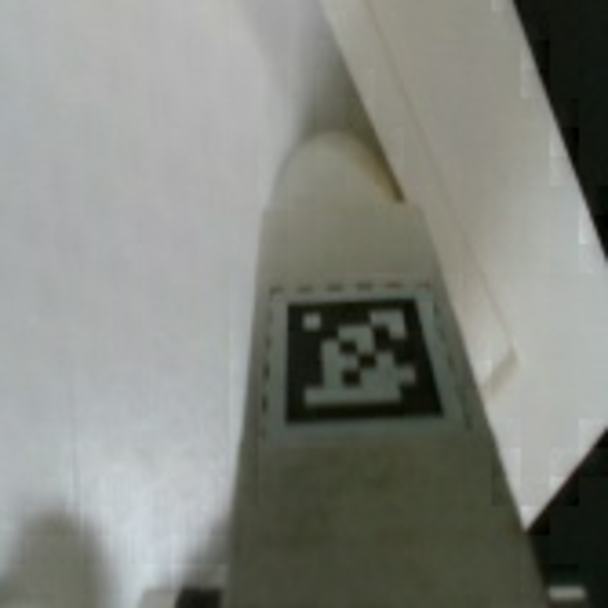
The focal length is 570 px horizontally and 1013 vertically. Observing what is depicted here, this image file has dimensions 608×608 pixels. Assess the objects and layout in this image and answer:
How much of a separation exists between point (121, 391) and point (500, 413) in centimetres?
9.3

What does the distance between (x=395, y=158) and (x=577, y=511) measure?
0.289 ft

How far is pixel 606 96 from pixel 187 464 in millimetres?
115

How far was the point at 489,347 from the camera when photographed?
4.55 inches

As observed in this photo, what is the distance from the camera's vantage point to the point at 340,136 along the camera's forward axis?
132mm

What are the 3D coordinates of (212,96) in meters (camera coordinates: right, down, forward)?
(-0.021, -0.027, 0.133)

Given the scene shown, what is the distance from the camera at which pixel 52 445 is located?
15.2 cm

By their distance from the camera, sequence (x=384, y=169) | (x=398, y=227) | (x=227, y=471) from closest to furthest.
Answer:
(x=398, y=227) → (x=384, y=169) → (x=227, y=471)

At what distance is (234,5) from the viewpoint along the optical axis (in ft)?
0.42

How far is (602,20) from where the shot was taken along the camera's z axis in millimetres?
129

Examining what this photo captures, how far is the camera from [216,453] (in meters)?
0.15

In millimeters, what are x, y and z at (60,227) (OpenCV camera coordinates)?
(-58, -10, 140)

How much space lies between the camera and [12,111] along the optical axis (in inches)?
5.29

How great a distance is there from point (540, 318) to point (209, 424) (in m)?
0.08

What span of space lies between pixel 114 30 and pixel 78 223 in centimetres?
2.8

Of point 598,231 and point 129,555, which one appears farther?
point 129,555

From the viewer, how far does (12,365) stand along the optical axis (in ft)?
0.48

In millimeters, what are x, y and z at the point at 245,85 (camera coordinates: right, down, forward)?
(-13, -28, 132)

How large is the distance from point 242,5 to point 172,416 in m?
0.06

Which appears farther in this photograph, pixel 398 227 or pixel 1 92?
pixel 1 92

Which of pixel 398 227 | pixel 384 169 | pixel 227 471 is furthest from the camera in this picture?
pixel 227 471

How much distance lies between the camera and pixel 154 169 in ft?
0.45

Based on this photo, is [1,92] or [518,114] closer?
[518,114]
